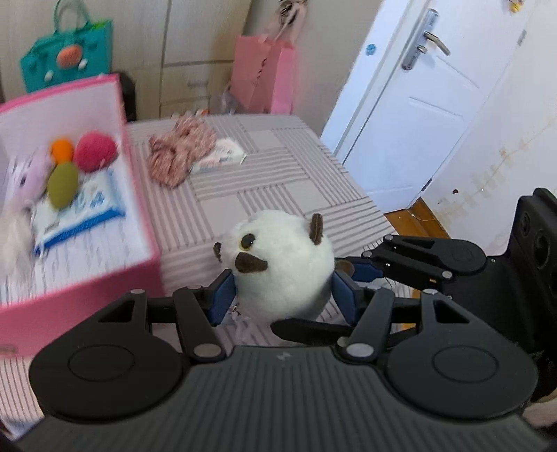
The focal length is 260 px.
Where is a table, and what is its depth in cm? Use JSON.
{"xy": [278, 184], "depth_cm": 37.3}
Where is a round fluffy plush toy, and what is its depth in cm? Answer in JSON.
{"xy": [281, 267], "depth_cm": 13.7}
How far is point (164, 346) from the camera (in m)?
0.056
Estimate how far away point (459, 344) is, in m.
0.051
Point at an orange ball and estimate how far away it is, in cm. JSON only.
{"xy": [62, 150], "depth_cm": 24.4}
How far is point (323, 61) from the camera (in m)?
0.643
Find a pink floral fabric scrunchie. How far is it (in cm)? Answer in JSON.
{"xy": [177, 154], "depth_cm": 28.9}
